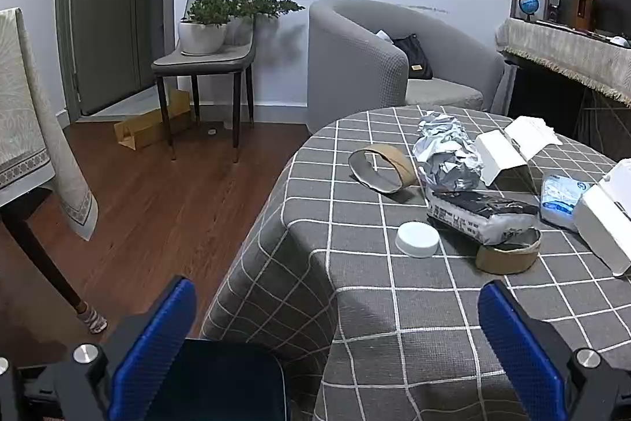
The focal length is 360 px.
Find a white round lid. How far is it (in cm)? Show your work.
Location: (416, 239)
Edges: (396, 235), (438, 244)
Apparent size = √((438 − 396)² + (244 − 235)²) = 43 px
True size ≈ 3.0 cm
Distance from the camera = focal length × true size ÷ apparent size = 360 × 3.0 ÷ 43 = 25.1 cm
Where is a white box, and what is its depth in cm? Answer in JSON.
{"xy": [620, 213], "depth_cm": 22.3}
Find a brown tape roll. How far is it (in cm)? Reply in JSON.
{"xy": [361, 169], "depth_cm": 33.2}
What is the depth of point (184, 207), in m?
1.16
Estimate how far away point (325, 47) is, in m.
1.18
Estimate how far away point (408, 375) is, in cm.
17.1
